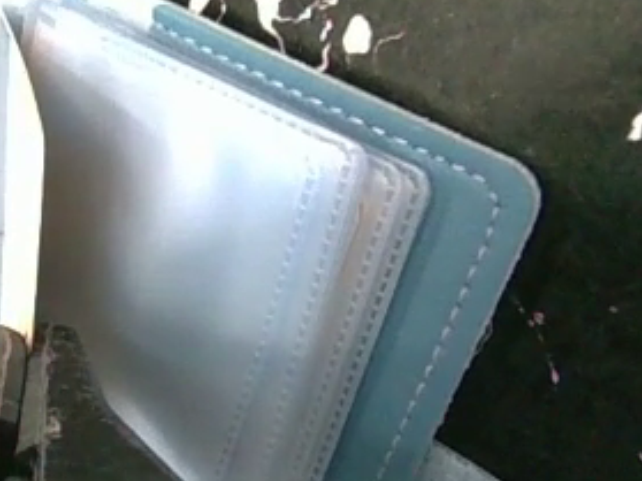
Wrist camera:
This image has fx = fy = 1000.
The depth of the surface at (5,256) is 16.0 centimetres.
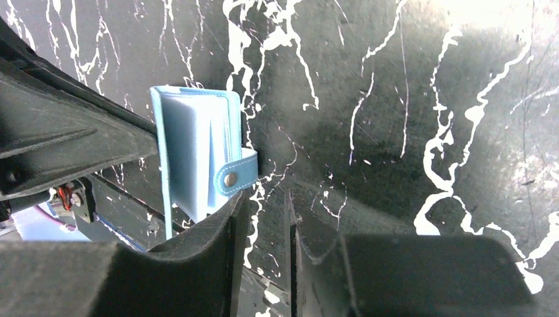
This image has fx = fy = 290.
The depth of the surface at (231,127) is 20.7 centimetres.
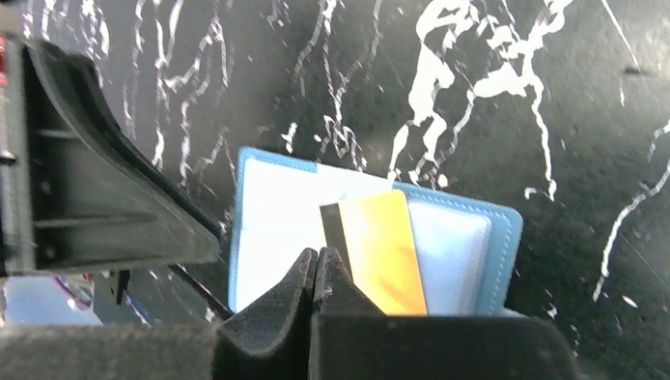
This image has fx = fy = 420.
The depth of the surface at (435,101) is 17.7 centimetres.
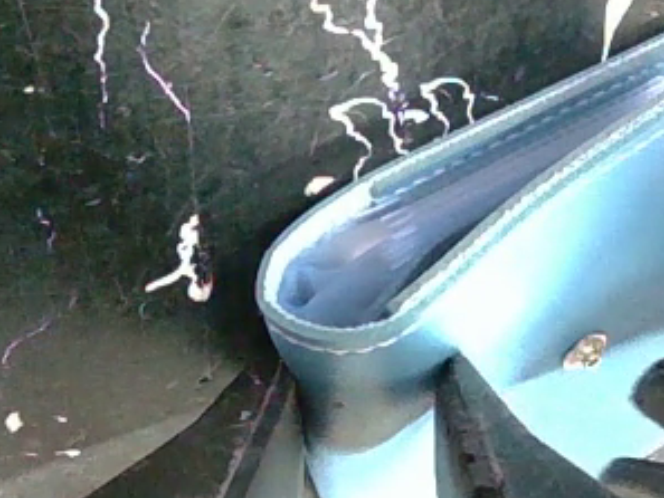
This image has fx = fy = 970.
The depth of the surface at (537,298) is 13.5 centimetres.
